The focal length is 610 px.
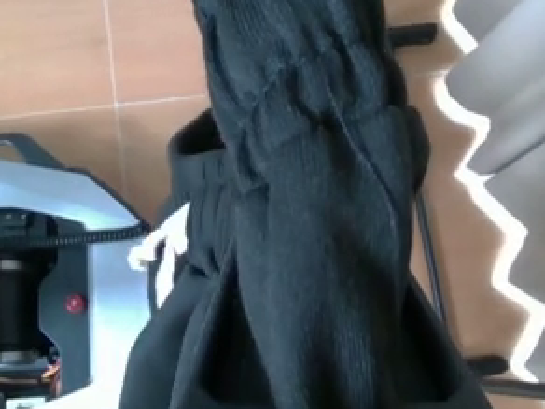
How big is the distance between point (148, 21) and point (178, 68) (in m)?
0.12

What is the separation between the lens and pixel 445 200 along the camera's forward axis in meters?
1.35

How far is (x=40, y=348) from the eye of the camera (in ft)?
3.27

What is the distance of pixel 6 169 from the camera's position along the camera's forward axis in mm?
992

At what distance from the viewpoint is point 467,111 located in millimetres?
1406

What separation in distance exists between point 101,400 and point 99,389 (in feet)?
0.06

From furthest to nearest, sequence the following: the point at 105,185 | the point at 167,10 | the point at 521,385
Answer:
the point at 167,10, the point at 105,185, the point at 521,385

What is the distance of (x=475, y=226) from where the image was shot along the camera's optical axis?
134.6 cm

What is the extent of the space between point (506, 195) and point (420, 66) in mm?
361

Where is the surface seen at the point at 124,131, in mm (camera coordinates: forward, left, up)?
(1285, 313, 152)

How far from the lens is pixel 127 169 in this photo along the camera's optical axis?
1.27 meters

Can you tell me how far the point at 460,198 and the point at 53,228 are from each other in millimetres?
864

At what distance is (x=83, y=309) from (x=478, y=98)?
0.94 m

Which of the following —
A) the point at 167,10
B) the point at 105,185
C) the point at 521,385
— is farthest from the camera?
the point at 167,10

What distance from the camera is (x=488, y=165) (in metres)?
1.32

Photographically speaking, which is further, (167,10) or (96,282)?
(167,10)

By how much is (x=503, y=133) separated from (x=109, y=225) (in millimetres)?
804

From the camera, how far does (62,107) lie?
1273mm

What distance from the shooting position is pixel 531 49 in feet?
3.74

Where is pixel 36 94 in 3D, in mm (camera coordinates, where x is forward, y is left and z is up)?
(1271, 494, 230)

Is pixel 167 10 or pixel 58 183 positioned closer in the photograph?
pixel 58 183

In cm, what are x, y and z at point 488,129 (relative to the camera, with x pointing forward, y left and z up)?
(137.4, -48.3, 16.6)
